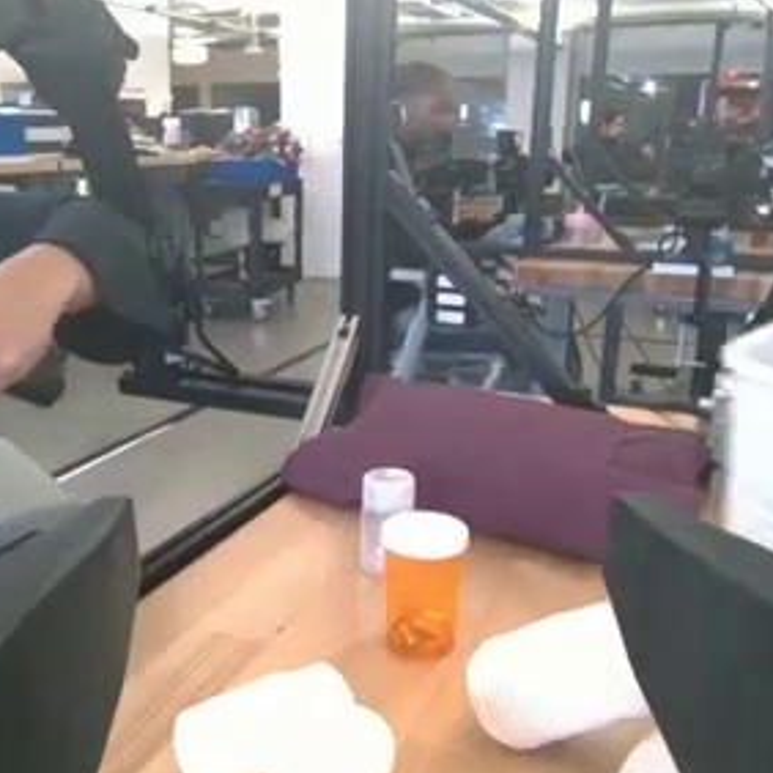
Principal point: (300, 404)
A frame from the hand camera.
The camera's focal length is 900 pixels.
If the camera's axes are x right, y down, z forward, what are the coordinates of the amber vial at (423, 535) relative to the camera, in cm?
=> [6.4, 7.1, 46.4]
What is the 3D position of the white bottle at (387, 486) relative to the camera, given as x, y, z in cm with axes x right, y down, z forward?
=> [5.4, 5.3, 54.5]
